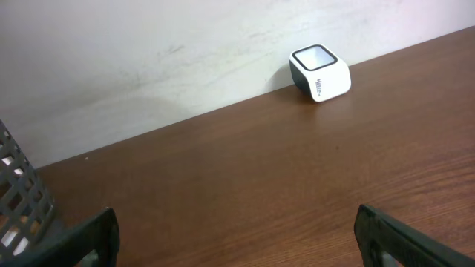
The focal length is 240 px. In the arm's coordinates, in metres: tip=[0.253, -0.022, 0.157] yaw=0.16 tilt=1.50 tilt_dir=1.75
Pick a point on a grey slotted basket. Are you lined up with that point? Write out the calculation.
Grey slotted basket: pixel (27, 201)
Going straight down, the gripper lands: below the picture
Error right in the picture ≈ -0.333 m
Error up in the picture ≈ 0.177 m
Picture right, in the arm's axes = (cos(yaw), sin(yaw)) = (cos(0.16), sin(0.16)) = (0.987, 0.159)
Picture up, in the arm's axes = (-sin(yaw), cos(yaw)) = (-0.159, 0.987)
Move = error right * picture right + error up * picture up = -0.333 * (0.987, 0.159) + 0.177 * (-0.159, 0.987) = (-0.357, 0.122) m
Goal = tip + move = (0.253, -0.022) + (-0.357, 0.122) = (-0.104, 0.100) m
Length of the move = sqrt((-0.357)^2 + 0.122^2) = 0.377 m
Lined up (within 0.02 m)? 0.377 >= 0.02, so no
